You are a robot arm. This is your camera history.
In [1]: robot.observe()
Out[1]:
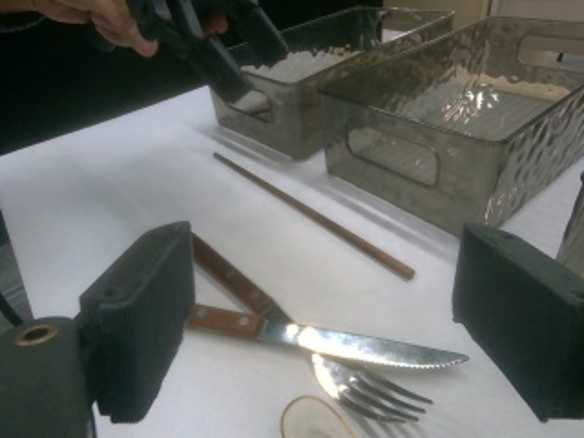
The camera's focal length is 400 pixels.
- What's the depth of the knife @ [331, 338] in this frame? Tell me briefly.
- Its depth is about 22.0 cm.
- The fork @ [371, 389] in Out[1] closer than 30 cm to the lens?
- Yes.
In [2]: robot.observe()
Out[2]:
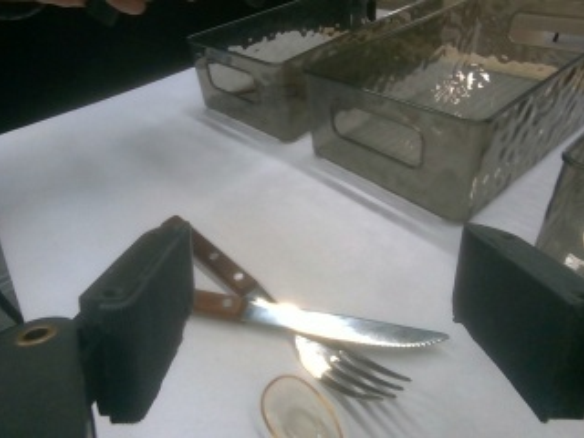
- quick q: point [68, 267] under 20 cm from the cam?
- No.
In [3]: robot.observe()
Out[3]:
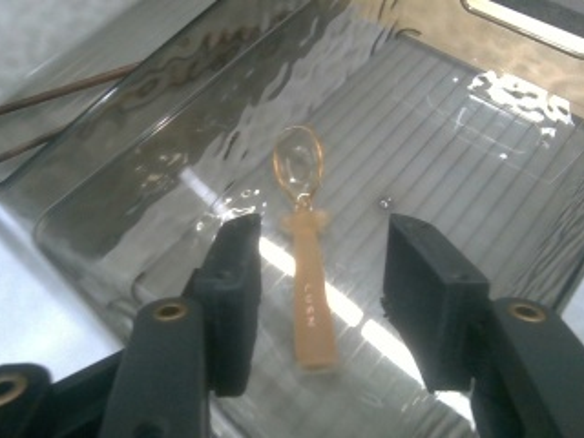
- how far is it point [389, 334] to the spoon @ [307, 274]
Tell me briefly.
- Looks like 4.8 cm.
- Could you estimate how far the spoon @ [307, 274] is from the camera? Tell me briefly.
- About 19.8 cm.
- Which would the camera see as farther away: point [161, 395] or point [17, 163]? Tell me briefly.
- Point [17, 163] is farther.
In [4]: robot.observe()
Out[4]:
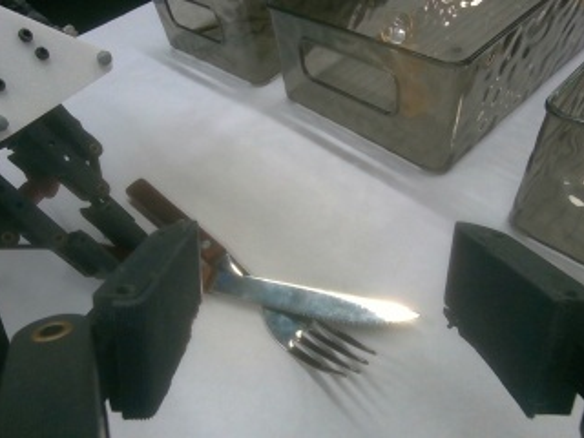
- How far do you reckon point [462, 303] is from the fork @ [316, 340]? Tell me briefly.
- The distance is about 11.0 cm.
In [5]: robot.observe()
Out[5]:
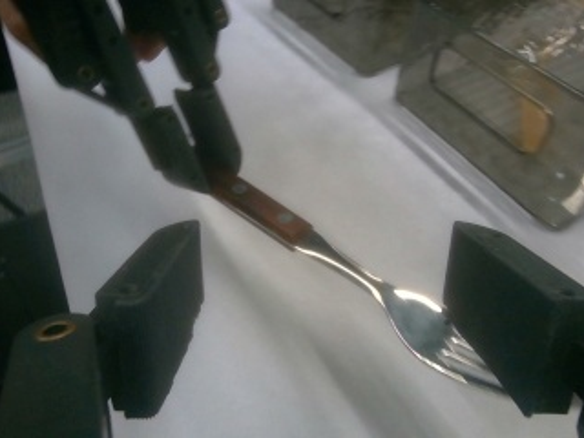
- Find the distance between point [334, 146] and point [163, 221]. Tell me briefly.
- Just about 12.4 cm.
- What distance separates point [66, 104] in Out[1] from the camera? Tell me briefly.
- It's about 110.1 cm away.
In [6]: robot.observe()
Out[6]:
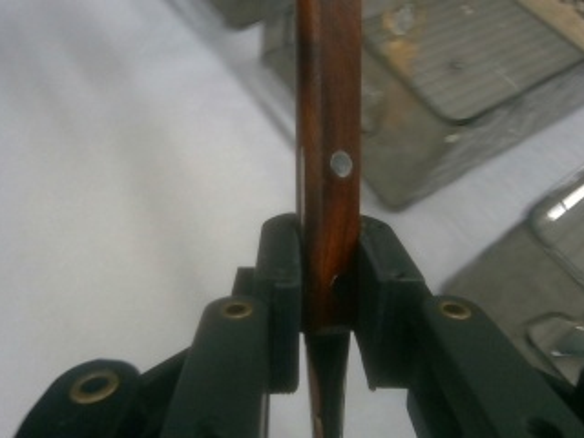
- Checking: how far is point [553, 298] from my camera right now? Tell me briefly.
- The camera is 14.8 cm from point [553, 298].
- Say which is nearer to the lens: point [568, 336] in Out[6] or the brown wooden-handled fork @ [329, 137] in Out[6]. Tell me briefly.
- The brown wooden-handled fork @ [329, 137] in Out[6] is in front.
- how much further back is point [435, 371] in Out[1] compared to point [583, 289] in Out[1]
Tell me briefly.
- That's about 13.3 cm.
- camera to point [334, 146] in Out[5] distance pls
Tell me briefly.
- It's about 27.3 cm away.
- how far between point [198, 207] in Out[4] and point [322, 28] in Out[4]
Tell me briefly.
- I'd say 13.8 cm.
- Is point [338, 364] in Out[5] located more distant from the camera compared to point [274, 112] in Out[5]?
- No.
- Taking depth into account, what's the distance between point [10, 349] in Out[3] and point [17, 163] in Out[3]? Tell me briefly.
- Roughly 11.6 cm.
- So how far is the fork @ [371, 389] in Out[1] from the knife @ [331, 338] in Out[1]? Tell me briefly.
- That's roughly 3.5 cm.
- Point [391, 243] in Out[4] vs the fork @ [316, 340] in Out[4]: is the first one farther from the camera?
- Yes.
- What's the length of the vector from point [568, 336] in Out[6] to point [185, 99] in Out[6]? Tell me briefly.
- Estimated: 23.6 cm.
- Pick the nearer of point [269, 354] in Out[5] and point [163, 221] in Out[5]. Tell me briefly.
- Point [269, 354] in Out[5], it seems.
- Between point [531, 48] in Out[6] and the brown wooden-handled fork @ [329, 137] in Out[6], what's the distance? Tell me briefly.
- They're about 32.7 cm apart.
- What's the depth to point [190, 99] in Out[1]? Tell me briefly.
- It's about 55.2 cm away.
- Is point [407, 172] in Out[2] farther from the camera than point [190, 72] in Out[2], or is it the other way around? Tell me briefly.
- Point [190, 72] in Out[2] sits farther back.
